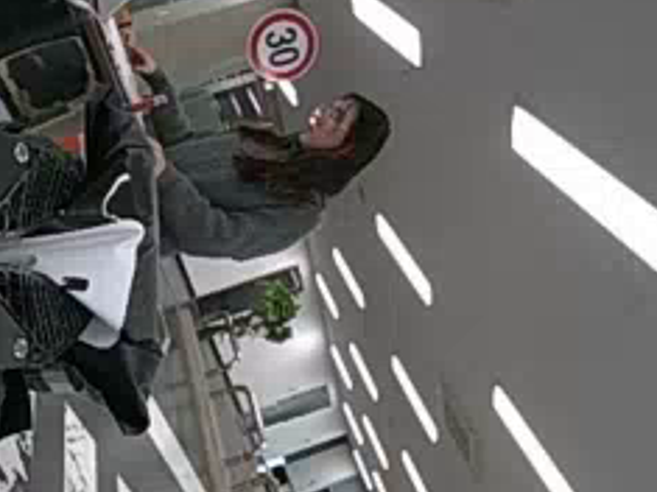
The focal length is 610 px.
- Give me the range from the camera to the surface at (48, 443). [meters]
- about 2.662 meters
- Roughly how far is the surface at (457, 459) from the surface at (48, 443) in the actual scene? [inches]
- about 156.3 inches
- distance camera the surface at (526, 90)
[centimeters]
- about 307.8 centimeters
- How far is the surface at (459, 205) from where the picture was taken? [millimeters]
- about 4140 millimeters
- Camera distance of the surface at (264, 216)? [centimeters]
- about 152.9 centimeters
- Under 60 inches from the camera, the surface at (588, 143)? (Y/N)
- N
